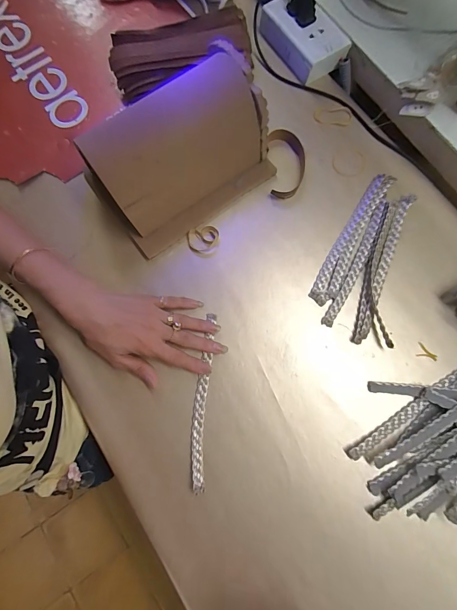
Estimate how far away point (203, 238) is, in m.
0.407
